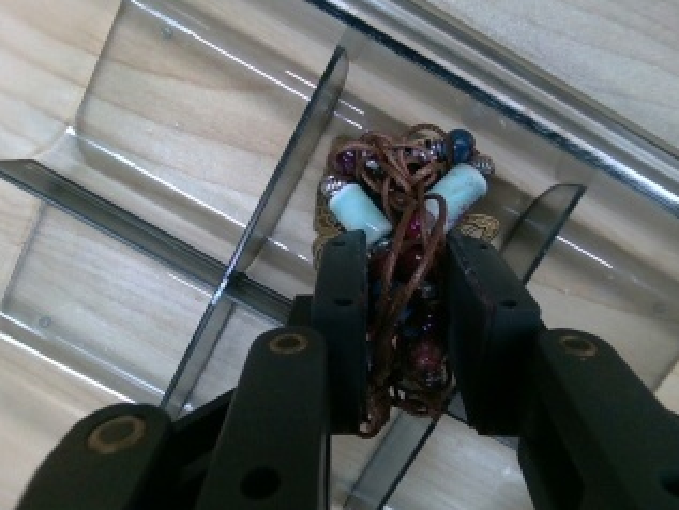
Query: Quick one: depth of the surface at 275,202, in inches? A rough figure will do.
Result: It's about 5 in away.
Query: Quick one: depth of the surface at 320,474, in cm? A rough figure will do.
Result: About 5 cm.
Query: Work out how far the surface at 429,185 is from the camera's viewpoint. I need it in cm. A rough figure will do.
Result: Close to 9 cm.
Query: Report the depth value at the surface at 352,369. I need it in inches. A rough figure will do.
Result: It's about 3 in away.
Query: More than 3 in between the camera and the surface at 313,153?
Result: yes
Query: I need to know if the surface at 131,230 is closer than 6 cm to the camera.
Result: no
